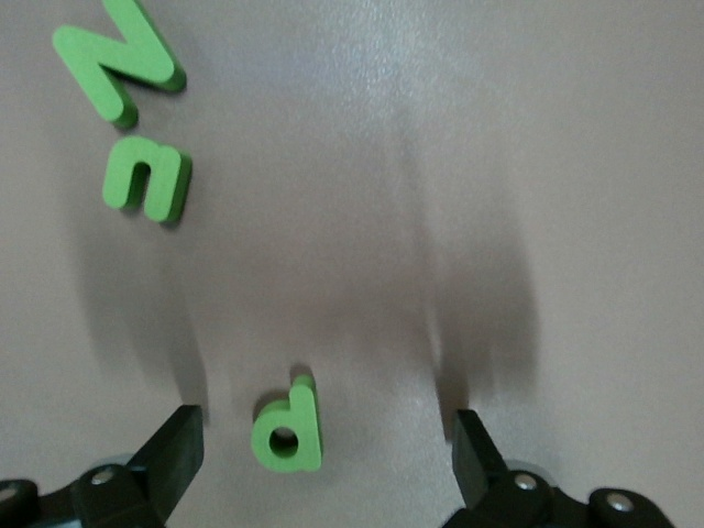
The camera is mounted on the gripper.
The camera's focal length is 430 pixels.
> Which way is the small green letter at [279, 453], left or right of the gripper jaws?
Left
